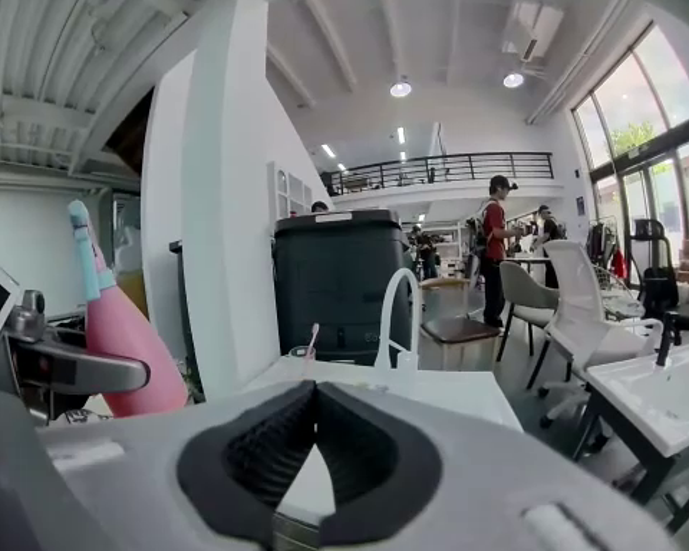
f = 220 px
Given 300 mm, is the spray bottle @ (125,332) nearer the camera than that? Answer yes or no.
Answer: Yes.
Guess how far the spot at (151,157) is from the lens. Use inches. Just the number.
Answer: 38.4
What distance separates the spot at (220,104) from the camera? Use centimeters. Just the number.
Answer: 51.3
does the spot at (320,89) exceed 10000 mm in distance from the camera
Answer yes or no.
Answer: No.
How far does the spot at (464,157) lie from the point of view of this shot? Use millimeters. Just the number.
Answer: 5230
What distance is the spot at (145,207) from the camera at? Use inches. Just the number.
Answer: 38.9
